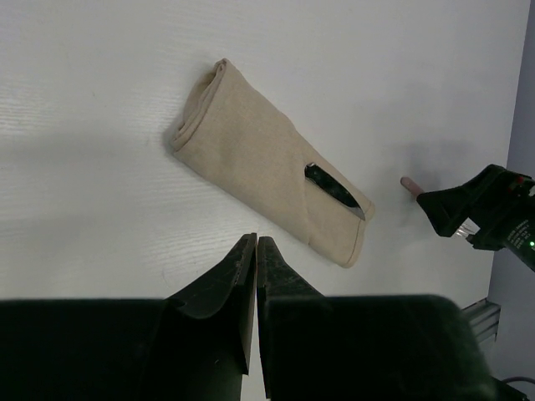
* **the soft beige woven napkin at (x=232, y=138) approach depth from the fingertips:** 13.4 cm.
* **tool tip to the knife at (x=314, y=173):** 19.9 cm.
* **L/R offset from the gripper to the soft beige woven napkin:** 2.5 cm to the left.
